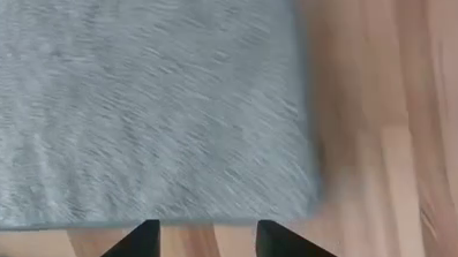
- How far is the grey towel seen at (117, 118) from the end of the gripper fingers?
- Around 9.9 centimetres
